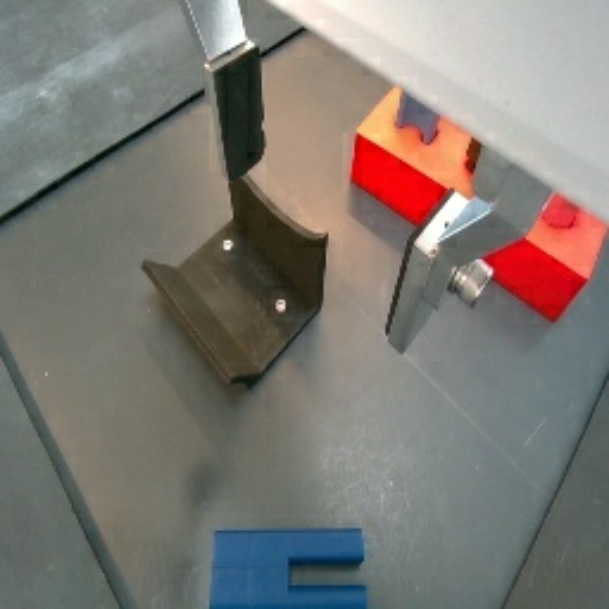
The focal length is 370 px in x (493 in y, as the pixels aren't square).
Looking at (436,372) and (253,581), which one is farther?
(436,372)

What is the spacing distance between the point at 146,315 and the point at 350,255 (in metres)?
0.200

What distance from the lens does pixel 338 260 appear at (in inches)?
14.55

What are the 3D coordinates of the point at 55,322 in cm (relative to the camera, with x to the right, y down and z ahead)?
(-22.1, 1.2, 33.6)

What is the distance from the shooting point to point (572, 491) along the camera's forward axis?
262mm

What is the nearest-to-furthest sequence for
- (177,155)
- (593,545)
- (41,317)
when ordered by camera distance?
(593,545)
(41,317)
(177,155)

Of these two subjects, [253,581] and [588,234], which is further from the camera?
[588,234]

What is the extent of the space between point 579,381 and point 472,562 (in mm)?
158

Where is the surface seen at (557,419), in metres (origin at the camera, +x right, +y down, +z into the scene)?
(0.212, 0.070, 0.299)

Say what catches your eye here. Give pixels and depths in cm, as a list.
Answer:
- dark fixture (239, 298): 34.0 cm

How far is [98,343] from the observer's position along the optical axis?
0.326 meters

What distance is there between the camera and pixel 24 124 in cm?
39.2

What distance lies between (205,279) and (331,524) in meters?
0.194

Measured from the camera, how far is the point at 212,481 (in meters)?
0.276

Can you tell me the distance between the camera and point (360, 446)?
0.289 m

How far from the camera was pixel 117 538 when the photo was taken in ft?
0.849

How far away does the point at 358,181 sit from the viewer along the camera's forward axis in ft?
1.357

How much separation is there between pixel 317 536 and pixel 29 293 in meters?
0.313
